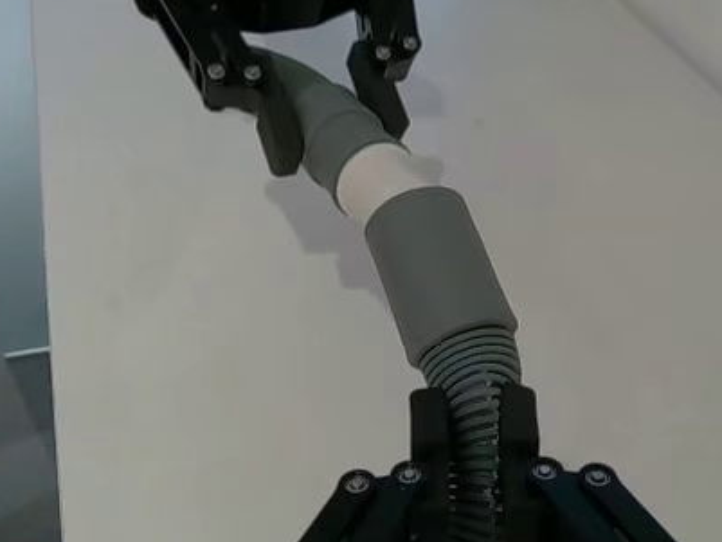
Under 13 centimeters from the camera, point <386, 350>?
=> Nope.
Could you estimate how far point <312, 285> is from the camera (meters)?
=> The camera is 0.326 meters from point <312, 285>.
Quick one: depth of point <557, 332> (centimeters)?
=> Point <557, 332> sits about 32.7 centimeters away.
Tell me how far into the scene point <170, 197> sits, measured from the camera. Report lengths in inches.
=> Close to 14.4 inches.
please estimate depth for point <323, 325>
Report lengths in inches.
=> I'd say 12.2 inches.
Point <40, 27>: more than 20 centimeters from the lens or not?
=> Yep.
